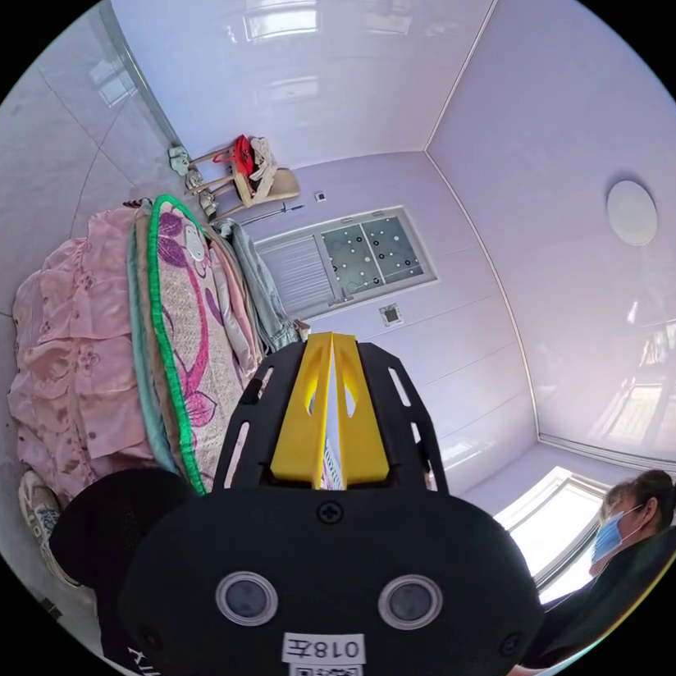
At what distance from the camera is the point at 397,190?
2.193 metres

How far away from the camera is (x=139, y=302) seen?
9.78 inches

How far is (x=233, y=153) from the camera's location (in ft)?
4.779

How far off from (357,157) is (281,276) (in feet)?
5.756

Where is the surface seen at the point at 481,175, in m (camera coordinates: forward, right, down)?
(1.764, 1.497, -1.677)

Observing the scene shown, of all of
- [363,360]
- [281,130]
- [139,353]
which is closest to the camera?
[363,360]

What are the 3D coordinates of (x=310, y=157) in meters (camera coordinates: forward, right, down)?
(2.060, -0.299, -1.969)

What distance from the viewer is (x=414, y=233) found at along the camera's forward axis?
214.5 cm

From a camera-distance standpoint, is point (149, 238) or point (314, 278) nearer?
point (149, 238)

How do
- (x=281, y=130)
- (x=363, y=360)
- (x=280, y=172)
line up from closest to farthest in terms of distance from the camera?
(x=363, y=360)
(x=281, y=130)
(x=280, y=172)

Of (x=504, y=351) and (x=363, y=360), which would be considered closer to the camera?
(x=363, y=360)

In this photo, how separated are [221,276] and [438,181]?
2916 millimetres

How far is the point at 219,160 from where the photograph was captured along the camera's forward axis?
4.784ft

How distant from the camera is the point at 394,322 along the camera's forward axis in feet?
6.621

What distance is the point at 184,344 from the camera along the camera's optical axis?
280mm

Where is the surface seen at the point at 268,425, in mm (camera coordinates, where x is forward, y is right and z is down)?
(74, -24, 30)

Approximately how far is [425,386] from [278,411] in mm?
2096

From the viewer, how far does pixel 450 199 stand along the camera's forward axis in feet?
7.316

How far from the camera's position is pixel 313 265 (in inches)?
80.47

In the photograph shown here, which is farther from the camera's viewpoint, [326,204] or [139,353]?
[326,204]

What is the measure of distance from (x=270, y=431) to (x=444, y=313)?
2.258 m

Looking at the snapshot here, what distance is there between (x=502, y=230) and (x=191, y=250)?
264.4 centimetres

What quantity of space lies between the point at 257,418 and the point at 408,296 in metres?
2.137
